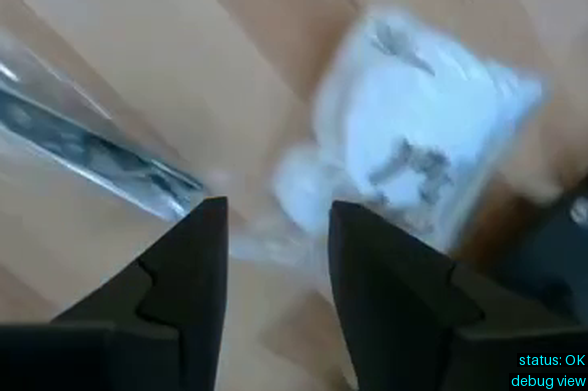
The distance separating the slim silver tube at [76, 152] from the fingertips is 85 millimetres.
